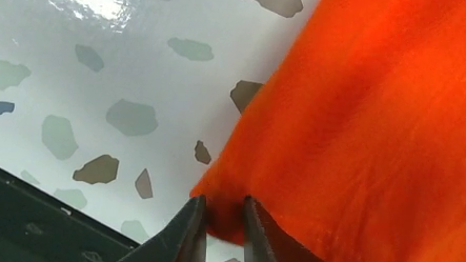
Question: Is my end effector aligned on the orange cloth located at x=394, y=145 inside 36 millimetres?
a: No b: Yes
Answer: a: No

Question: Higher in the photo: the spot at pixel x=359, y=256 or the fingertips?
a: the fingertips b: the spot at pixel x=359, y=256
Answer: a: the fingertips

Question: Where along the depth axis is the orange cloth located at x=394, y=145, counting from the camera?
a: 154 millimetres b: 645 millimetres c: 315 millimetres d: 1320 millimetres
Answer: a: 154 millimetres

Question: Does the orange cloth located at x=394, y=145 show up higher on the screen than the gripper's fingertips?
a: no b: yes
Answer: b: yes

